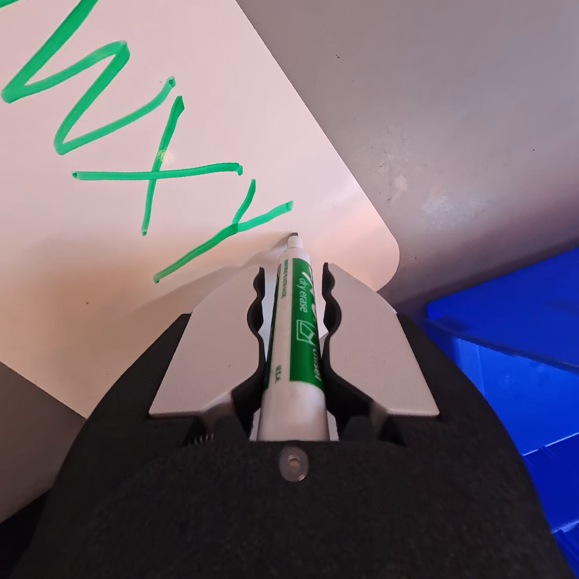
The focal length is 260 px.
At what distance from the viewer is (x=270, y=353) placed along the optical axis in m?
0.081

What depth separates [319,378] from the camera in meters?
0.074

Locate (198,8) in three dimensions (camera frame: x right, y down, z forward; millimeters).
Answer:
(-44, -136, 122)

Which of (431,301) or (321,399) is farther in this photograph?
(431,301)

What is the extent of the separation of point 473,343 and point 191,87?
0.652 feet

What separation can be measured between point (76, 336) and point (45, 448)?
0.087 m

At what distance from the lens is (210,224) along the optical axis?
0.490 ft

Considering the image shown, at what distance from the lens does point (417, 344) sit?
0.265ft

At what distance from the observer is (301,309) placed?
0.091 meters

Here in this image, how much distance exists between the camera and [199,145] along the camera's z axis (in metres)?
0.138

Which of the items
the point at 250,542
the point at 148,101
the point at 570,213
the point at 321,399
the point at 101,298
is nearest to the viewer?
the point at 250,542

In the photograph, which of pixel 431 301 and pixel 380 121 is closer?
pixel 380 121

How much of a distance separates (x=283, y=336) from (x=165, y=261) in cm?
10.5

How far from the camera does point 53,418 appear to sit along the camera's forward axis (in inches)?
6.74

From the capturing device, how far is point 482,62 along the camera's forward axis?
143 millimetres

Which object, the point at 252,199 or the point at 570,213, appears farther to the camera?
the point at 570,213

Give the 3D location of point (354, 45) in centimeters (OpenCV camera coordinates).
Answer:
(3.5, -13.1, 13.4)

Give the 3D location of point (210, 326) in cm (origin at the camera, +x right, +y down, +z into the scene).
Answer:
(-2.7, 1.3, 8.9)

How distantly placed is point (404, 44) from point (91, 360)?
260 mm

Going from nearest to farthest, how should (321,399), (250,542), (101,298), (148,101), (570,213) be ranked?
(250,542) → (321,399) → (148,101) → (101,298) → (570,213)

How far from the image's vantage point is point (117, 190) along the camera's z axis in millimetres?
139

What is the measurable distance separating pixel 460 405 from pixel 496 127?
18.1 cm

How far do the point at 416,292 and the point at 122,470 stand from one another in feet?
0.593
